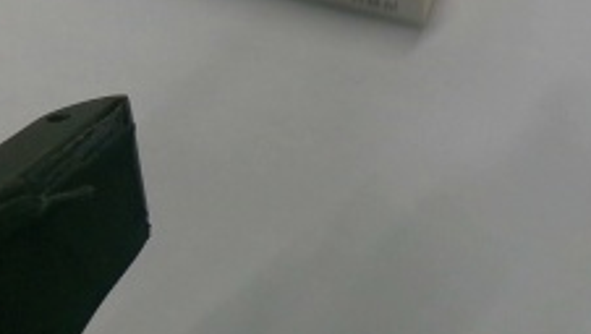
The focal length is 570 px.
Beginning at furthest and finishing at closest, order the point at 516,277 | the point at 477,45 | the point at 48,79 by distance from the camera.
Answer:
the point at 48,79, the point at 477,45, the point at 516,277

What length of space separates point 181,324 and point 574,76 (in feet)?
0.383

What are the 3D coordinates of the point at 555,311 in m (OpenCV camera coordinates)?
(0.059, 0.033, 0.124)

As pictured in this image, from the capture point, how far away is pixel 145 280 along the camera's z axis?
0.146 metres

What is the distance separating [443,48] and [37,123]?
10.7 cm

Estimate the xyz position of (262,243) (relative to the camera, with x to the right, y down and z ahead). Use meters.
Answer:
(-0.007, 0.019, 0.143)

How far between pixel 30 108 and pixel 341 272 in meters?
0.099

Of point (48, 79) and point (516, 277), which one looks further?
point (48, 79)

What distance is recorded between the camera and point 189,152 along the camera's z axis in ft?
0.511

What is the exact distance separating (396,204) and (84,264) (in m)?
0.080

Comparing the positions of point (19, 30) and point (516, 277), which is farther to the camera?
point (19, 30)

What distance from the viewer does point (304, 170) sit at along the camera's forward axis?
147 millimetres

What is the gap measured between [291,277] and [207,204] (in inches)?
1.14

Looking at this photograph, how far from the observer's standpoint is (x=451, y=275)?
0.131 metres

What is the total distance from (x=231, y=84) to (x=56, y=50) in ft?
0.179

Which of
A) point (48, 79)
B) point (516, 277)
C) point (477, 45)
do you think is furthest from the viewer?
point (48, 79)

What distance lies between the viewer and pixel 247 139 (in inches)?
6.05

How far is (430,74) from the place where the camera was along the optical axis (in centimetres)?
15.0

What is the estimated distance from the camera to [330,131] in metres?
0.150

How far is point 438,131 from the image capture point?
144 mm

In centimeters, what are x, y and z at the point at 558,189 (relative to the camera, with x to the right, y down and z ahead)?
(6.5, 0.6, 13.2)

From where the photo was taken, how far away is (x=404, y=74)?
151 mm
